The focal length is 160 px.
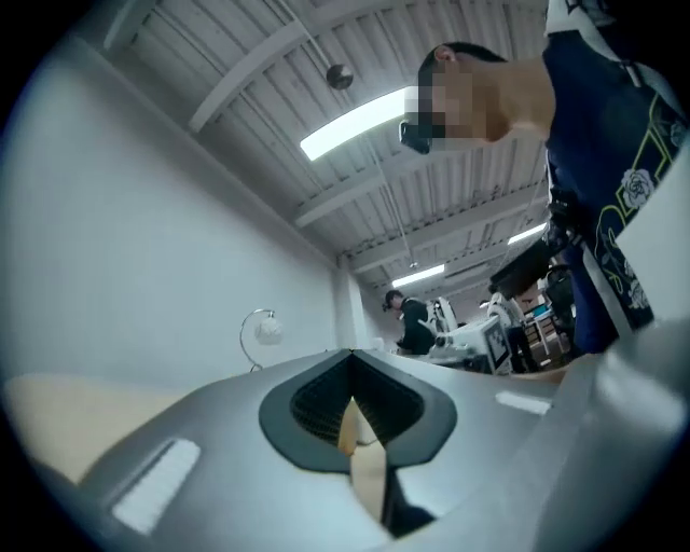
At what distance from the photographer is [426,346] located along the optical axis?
50.37 inches
